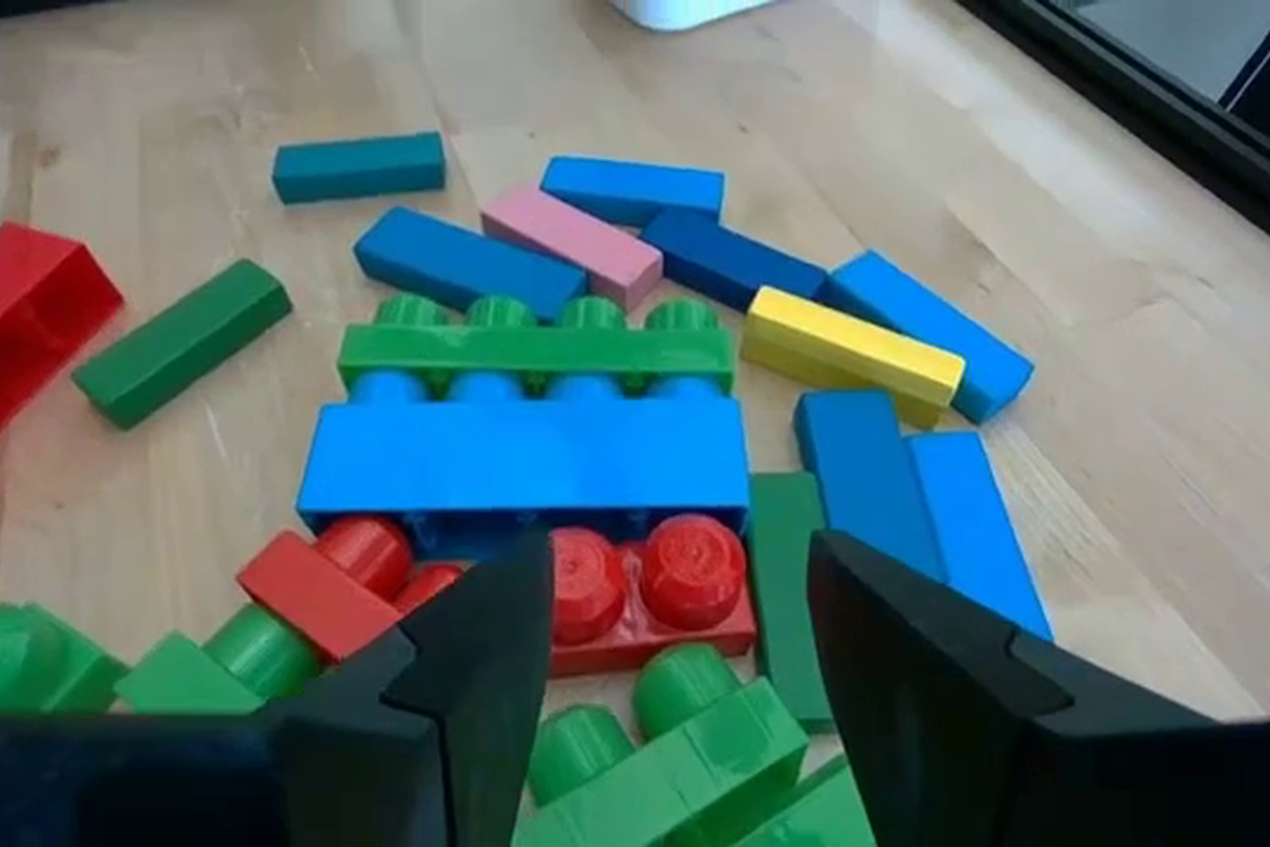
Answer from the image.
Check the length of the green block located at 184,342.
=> 7.3 centimetres
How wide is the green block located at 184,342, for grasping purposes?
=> 2.7 centimetres
